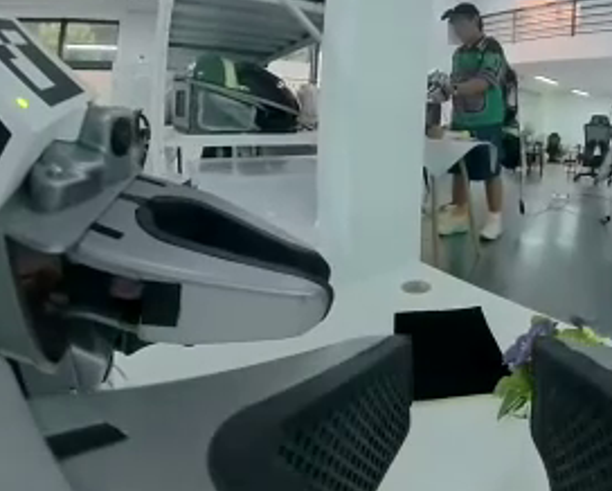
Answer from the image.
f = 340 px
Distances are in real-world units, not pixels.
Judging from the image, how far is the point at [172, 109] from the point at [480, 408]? Approximately 120.7 cm.
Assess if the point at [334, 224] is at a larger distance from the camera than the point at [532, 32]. no
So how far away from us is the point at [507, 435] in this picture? It's 30.2 cm away.
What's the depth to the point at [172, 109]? Somewhere near 115.8 cm.
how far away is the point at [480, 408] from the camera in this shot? It's 34.6 cm away.
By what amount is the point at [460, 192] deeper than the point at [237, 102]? It's 92.8 cm farther away.
